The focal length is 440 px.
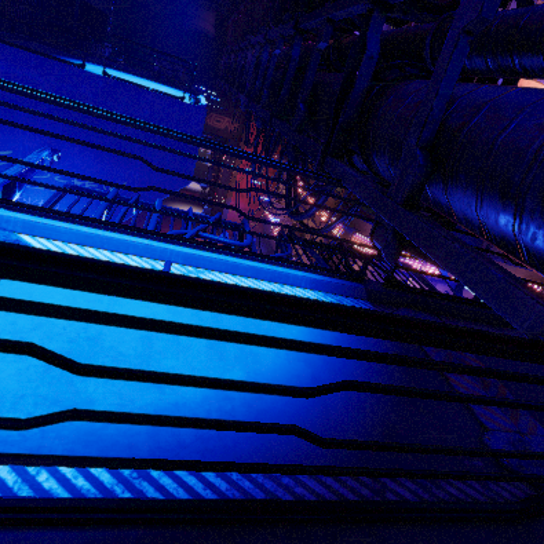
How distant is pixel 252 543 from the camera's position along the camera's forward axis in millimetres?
2151

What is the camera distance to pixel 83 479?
244 cm

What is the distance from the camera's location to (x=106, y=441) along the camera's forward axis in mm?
2712

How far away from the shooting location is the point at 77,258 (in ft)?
5.24

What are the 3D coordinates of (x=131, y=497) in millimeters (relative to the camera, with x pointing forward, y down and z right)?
(2244, 1120, -677)

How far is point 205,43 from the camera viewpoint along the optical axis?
135 ft

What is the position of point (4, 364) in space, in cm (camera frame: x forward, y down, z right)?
(311, 61, -173)

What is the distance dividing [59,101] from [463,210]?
4019 millimetres

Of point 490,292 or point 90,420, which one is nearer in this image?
point 90,420

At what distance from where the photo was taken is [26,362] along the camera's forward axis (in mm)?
3170

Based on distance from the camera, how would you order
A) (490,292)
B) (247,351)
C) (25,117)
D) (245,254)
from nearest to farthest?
(490,292) < (247,351) < (245,254) < (25,117)

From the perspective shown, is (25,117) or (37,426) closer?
(37,426)

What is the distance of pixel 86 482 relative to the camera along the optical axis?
7.98ft

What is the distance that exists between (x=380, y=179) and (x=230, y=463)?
16.3ft

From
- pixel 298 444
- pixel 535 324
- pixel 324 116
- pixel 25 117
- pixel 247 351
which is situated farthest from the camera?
pixel 25 117

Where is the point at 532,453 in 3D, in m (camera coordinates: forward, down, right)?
(2.46, 1.10, 1.57)

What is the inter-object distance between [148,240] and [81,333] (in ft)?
6.28

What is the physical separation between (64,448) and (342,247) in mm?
6312

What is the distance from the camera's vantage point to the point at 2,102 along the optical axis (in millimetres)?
4662

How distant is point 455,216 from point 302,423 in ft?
7.67

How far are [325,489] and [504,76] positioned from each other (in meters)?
4.80

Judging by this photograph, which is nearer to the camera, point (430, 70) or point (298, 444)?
point (298, 444)

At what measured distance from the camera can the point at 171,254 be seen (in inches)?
209
